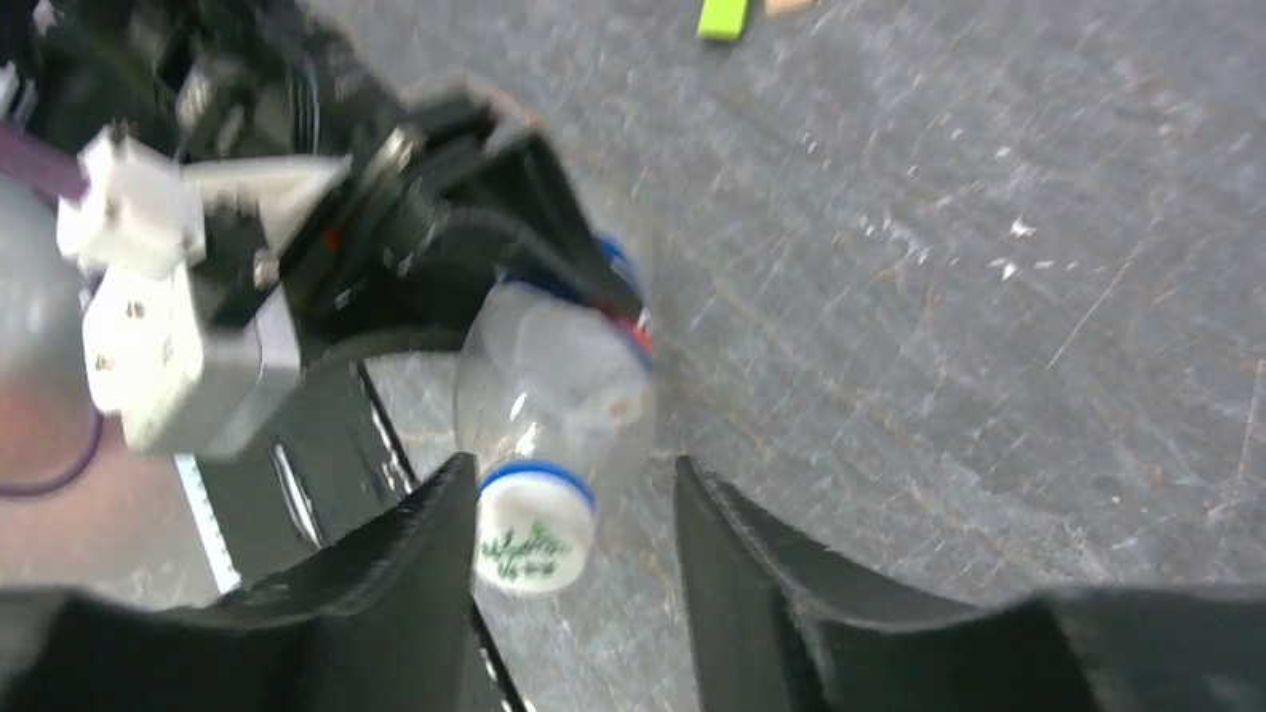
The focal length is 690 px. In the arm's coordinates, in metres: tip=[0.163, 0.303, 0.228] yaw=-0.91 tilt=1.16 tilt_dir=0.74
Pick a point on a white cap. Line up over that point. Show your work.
White cap: at (539, 512)
Where the gripper would land: (597, 479)
Offset right in the picture ~ -0.012 m
Offset up in the picture ~ -0.009 m
Picture right, in the arm's axes = (cos(yaw), sin(yaw)) = (cos(-0.91), sin(-0.91)) = (0.614, -0.790)
Picture up, in the arm's axes = (-sin(yaw), cos(yaw)) = (0.790, 0.614)
Move = offset right * picture right + offset up * picture up = -0.012 * (0.614, -0.790) + (-0.009) * (0.790, 0.614) = (-0.014, 0.004) m
Goal = tip + move = (0.163, 0.303) + (-0.014, 0.004) = (0.149, 0.307) m
Length of the move = sqrt((-0.014)**2 + 0.004**2) = 0.015 m
Lined up to begin with (within 0.02 m)? 0.015 < 0.02, so yes
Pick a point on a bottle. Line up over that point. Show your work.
Bottle: at (557, 400)
Where the gripper would land: (597, 479)
Offset right in the picture ~ -0.015 m
Offset up in the picture ~ 0.026 m
Picture right, in the arm's axes = (cos(yaw), sin(yaw)) = (cos(-0.91), sin(-0.91)) = (0.614, -0.790)
Picture up, in the arm's axes = (-sin(yaw), cos(yaw)) = (0.790, 0.614)
Move = offset right * picture right + offset up * picture up = -0.015 * (0.614, -0.790) + 0.026 * (0.790, 0.614) = (0.011, 0.028) m
Goal = tip + move = (0.163, 0.303) + (0.011, 0.028) = (0.174, 0.331) m
Length of the move = sqrt(0.011**2 + 0.028**2) = 0.030 m
Lined up to begin with (within 0.02 m)? 0.030 >= 0.02, so no
